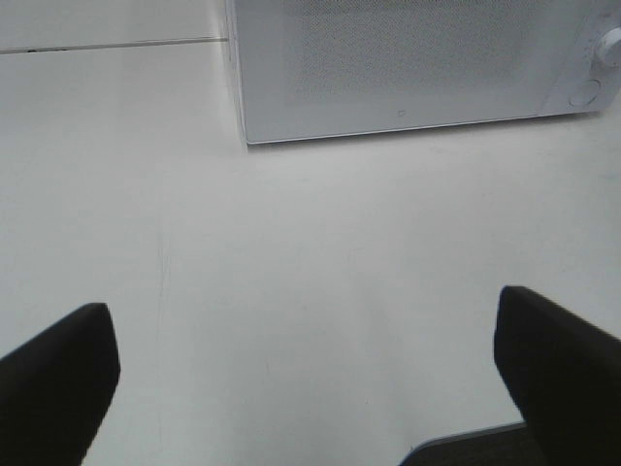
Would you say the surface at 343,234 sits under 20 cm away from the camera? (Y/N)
N.
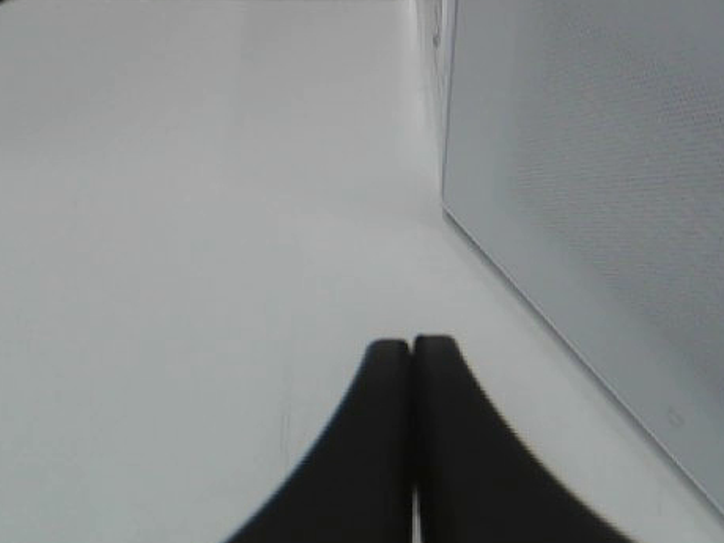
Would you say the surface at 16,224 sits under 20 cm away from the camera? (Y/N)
N.
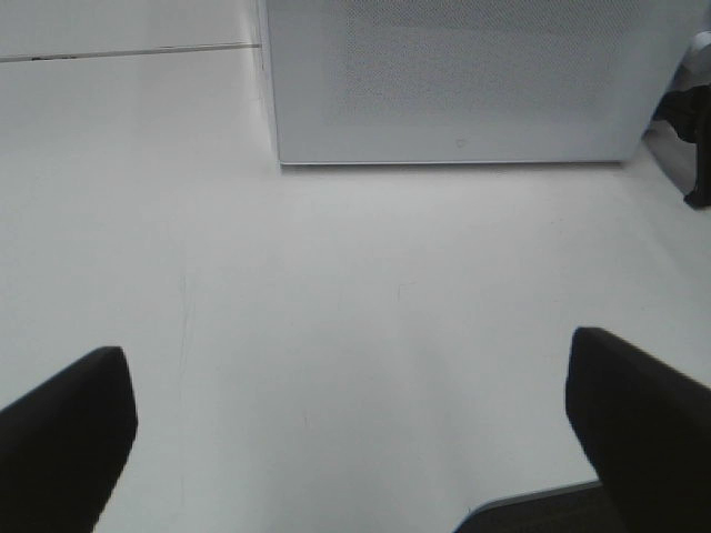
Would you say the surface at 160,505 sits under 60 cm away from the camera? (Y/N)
Y.
